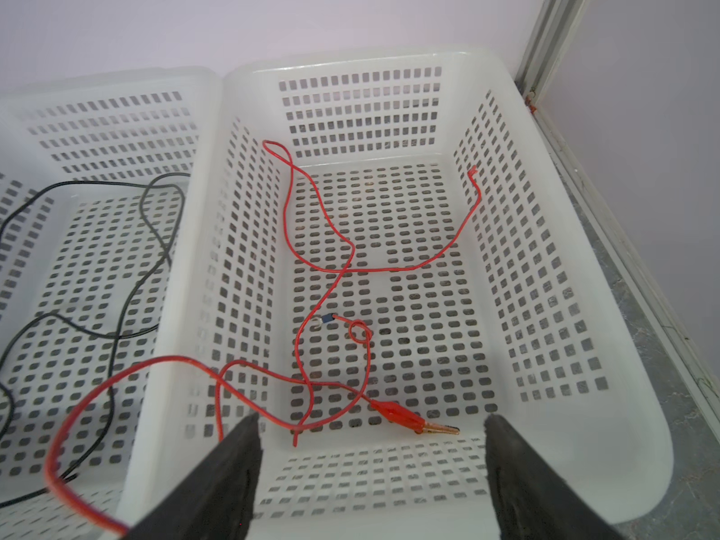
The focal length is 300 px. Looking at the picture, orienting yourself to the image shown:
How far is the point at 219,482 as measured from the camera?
0.238ft

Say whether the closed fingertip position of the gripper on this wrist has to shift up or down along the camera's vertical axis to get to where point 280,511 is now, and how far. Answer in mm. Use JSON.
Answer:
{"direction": "down", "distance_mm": 66}

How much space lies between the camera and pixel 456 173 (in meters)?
0.329

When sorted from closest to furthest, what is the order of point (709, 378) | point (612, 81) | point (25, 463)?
point (25, 463)
point (709, 378)
point (612, 81)

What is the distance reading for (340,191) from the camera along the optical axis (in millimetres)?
340

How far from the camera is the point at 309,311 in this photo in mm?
285

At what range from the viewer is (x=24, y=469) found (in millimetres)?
253

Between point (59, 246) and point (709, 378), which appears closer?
point (709, 378)

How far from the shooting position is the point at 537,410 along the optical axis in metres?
0.218

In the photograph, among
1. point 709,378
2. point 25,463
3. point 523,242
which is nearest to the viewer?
point 523,242

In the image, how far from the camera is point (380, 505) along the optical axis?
0.513 feet

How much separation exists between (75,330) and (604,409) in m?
0.420

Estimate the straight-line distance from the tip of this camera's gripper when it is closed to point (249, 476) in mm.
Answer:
36

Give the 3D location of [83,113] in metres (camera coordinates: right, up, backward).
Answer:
(-0.266, 0.141, -0.298)

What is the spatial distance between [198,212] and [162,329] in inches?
3.00

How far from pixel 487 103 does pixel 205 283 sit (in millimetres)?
275

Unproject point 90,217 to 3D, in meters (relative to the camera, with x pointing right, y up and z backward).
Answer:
(-0.302, 0.056, -0.351)

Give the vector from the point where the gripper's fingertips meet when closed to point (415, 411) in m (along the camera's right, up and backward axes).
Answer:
(0.042, -0.060, -0.152)

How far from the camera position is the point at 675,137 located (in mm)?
273

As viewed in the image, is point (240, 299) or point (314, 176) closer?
point (240, 299)

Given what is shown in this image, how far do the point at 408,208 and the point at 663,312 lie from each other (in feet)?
0.953

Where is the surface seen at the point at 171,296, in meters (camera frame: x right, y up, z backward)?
(-0.111, -0.014, -0.184)

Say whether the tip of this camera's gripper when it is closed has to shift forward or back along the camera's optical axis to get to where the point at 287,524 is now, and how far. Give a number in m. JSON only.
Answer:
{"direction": "forward", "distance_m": 0.049}

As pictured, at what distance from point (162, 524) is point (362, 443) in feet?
0.663

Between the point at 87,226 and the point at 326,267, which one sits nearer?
the point at 326,267

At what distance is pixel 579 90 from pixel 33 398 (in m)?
0.641

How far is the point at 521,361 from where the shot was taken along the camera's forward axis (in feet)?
0.759
